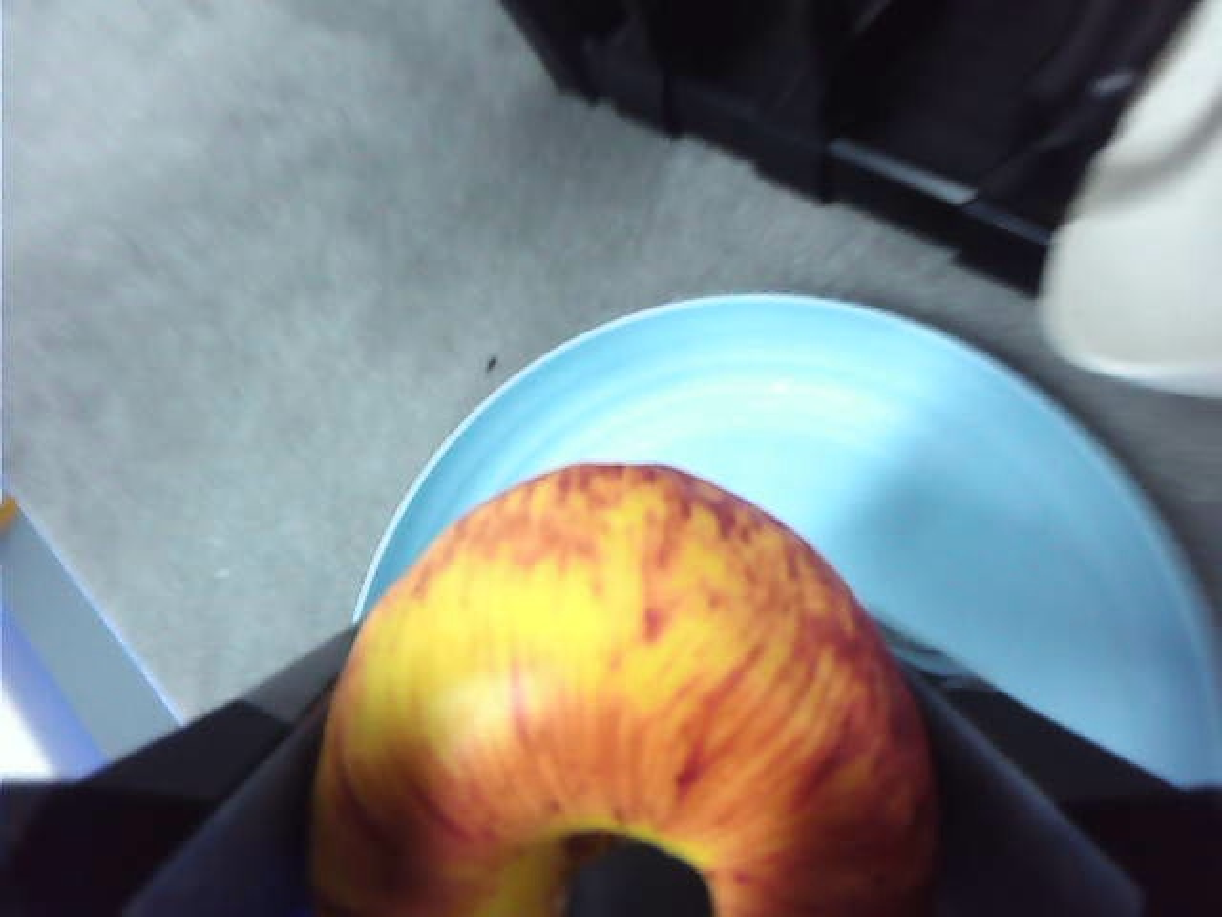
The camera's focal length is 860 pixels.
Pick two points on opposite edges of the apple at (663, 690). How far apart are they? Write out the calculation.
True size ≈ 5.8 cm
Edges: (335, 690), (907, 690)
Size in pixels = 907 − 335 = 572 px
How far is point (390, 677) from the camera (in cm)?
8.2
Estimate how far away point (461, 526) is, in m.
0.092
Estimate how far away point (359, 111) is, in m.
0.316
